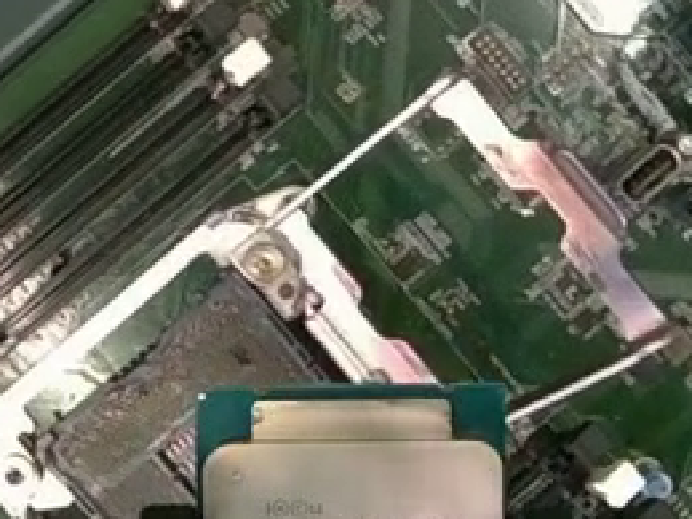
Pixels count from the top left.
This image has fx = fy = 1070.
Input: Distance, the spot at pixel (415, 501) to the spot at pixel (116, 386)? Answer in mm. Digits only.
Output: 95
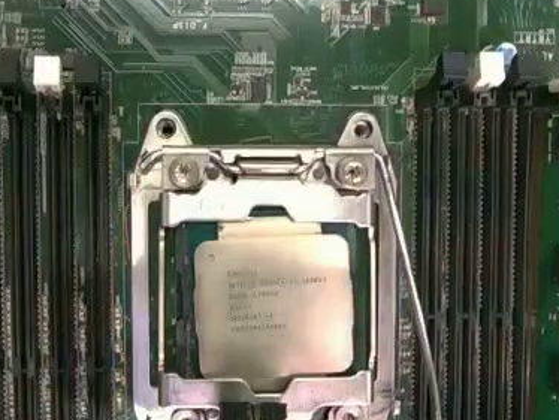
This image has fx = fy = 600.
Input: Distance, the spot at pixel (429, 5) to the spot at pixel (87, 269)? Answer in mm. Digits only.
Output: 123
